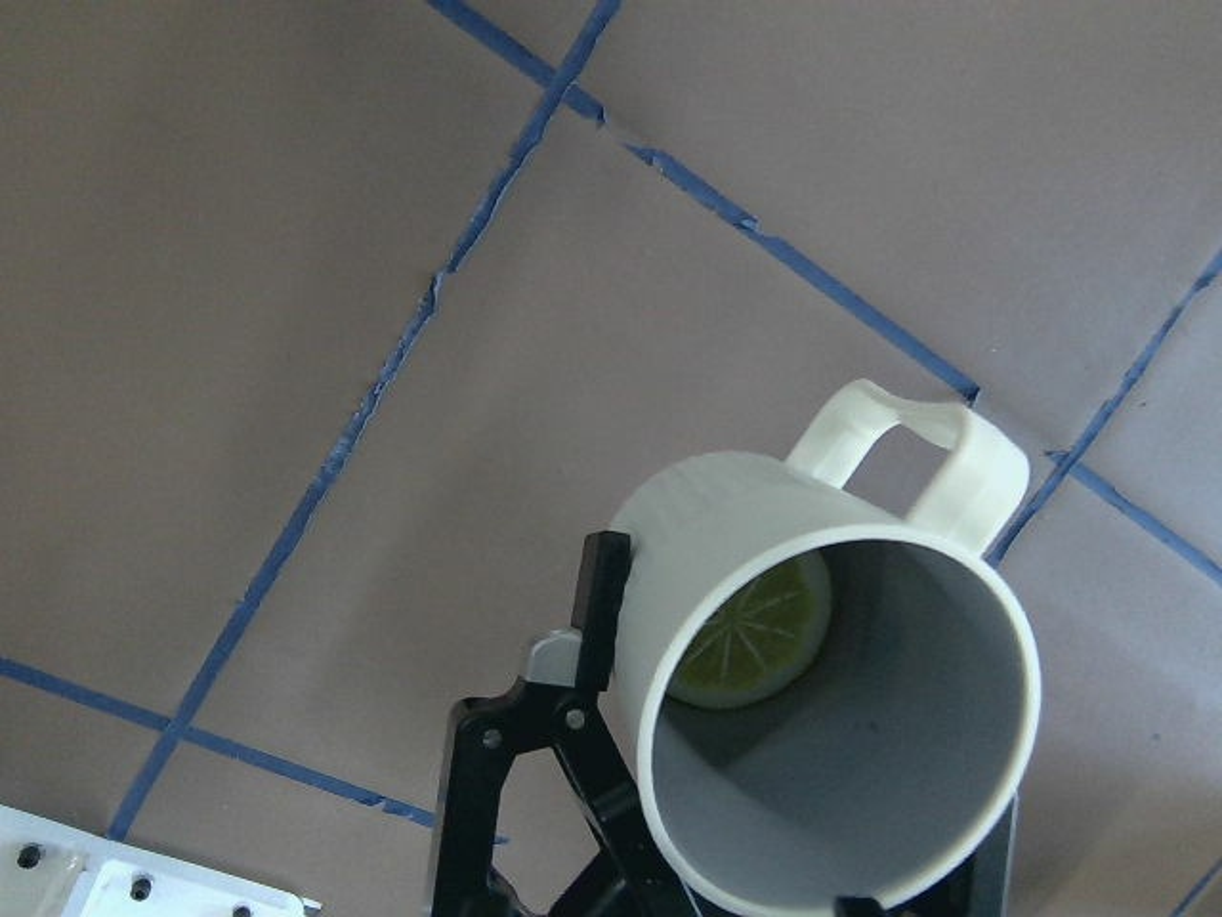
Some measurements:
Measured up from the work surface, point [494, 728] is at 28.1 centimeters.
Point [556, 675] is 27.6 centimeters above the work surface.
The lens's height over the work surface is 45.9 centimeters.
